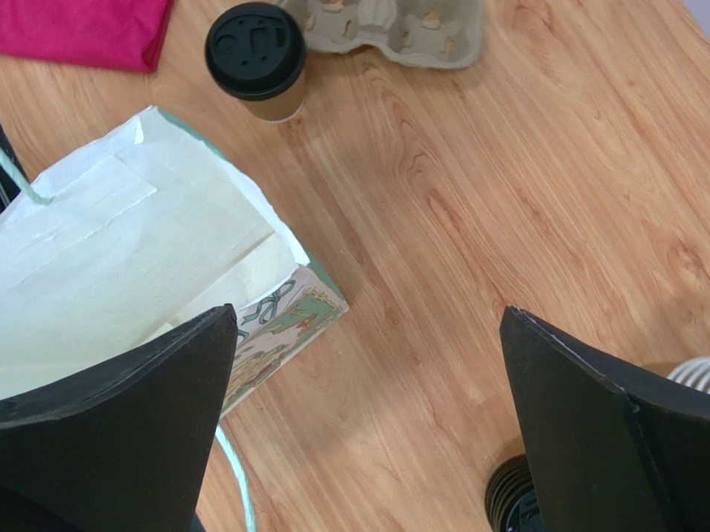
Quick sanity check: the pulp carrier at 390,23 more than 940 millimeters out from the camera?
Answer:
no
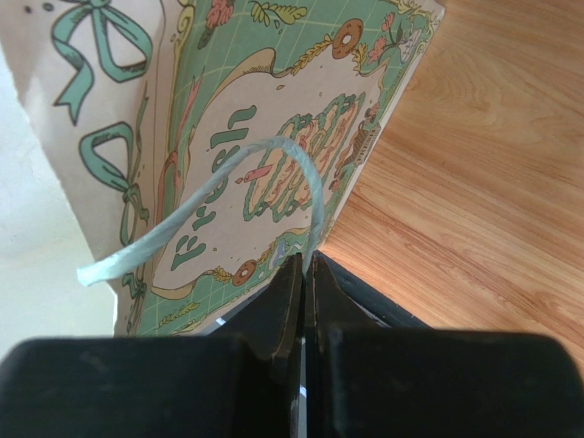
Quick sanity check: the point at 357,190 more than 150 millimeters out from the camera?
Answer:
yes
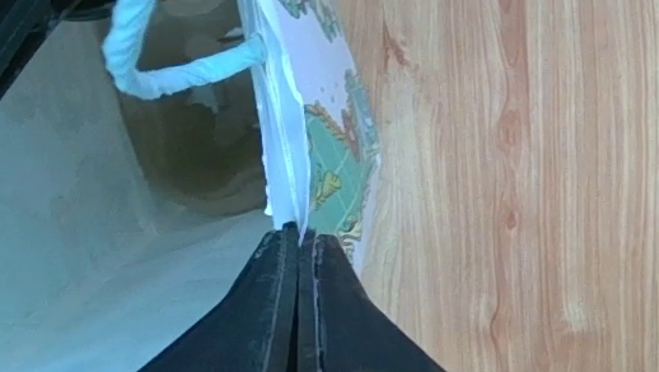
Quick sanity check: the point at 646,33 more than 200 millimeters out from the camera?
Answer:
yes
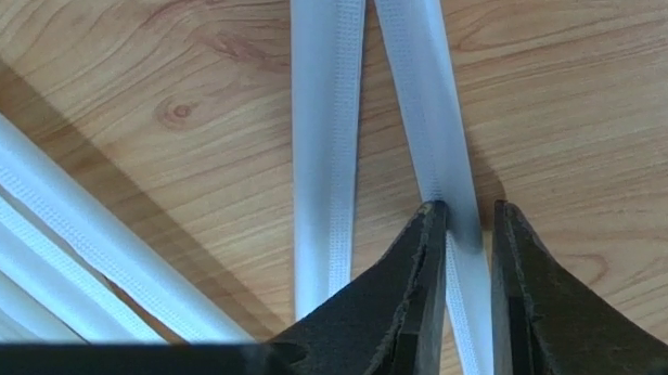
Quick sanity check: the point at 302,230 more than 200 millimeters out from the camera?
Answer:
no
